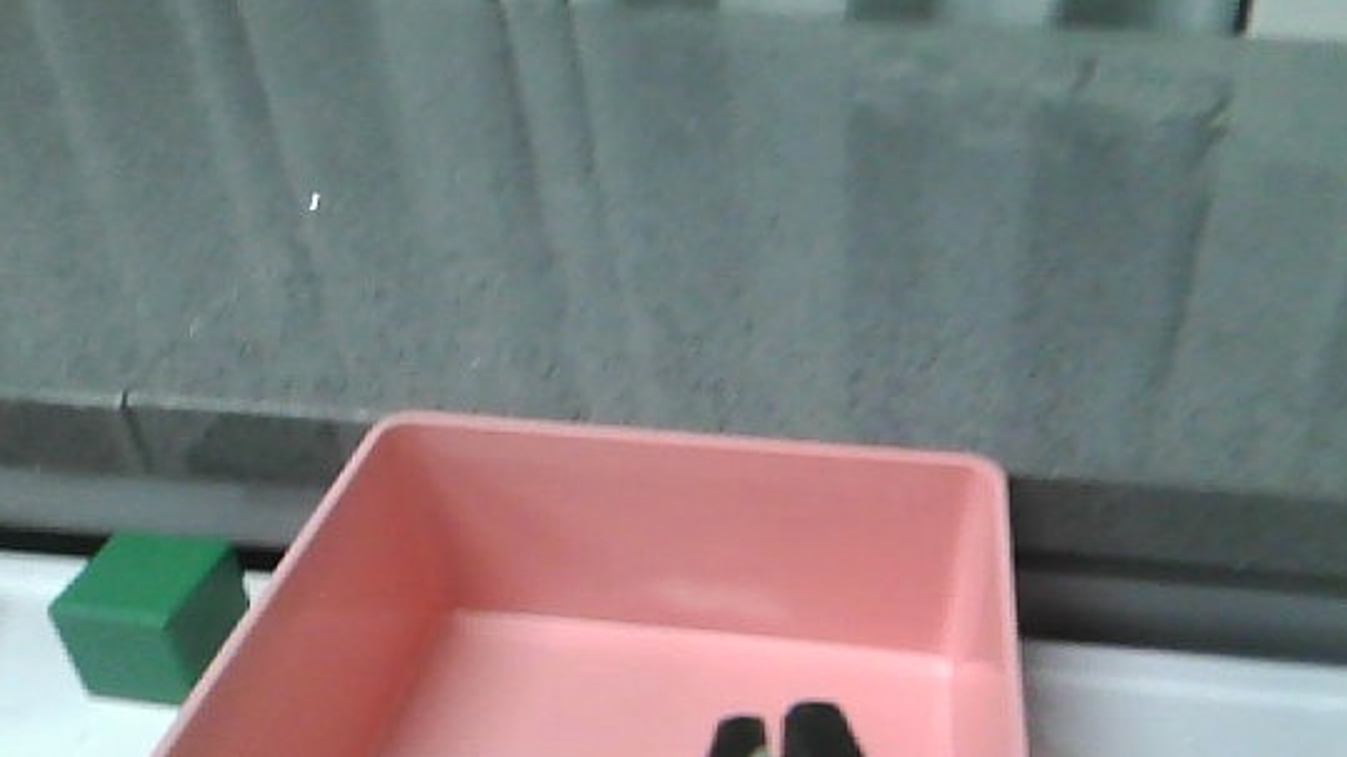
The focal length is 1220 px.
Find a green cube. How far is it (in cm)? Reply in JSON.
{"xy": [143, 620], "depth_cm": 46.2}
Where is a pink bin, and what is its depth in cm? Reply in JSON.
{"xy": [493, 658], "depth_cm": 50.6}
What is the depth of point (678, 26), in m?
0.983
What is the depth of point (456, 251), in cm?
62.0
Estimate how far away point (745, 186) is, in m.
0.701
